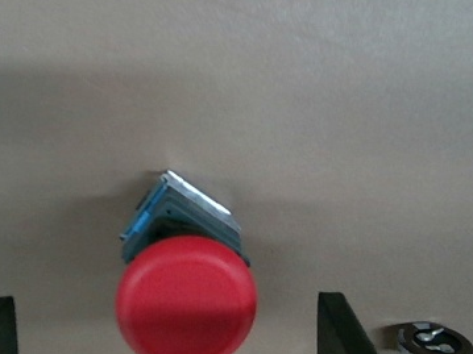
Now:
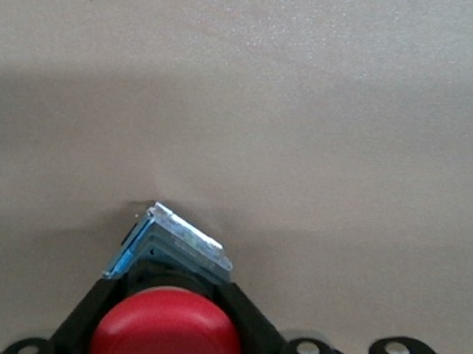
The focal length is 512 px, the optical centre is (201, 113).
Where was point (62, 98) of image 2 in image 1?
[95, 70]
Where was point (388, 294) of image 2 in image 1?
[403, 262]
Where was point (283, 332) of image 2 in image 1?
[303, 298]
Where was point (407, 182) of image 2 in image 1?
[424, 155]
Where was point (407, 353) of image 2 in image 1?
on the gripper
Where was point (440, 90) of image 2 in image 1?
[457, 66]
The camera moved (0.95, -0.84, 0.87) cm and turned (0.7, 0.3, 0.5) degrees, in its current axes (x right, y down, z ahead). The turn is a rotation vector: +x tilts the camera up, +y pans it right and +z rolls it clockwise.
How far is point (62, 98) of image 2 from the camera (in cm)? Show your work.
Same point in image 1: (95, 70)
Lens distortion: small
With the camera's turn undone = (95, 70) rotated by (-0.7, -0.3, -0.5) degrees = (92, 77)
Shift in x = 92 - 62 = 30 px
Pixels from centre = 92 - 201 = -109 px
Depth = (focal length * move right - pixels from centre * move ahead) / shift = (512 * 0.95 - (-109) * 0.87) / 30 = (486.4 - (-94.83)) / 30 = 581.23 / 30 = 19.4 cm
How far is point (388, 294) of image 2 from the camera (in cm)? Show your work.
Same point in image 1: (403, 262)
Lens distortion: small
With the camera's turn undone = (403, 262) rotated by (-0.7, -0.3, -0.5) degrees = (402, 267)
Shift in y = 267 - 294 = -27 px
Pixels from centre = 267 - 113 = 154 px
Depth = (focal length * move down - pixels from centre * move ahead) / shift = (512 * (-0.84) - 154 * 0.87) / (-27) = (-430.08 - 133.98) / (-27) = -564.06 / (-27) = 20.9 cm
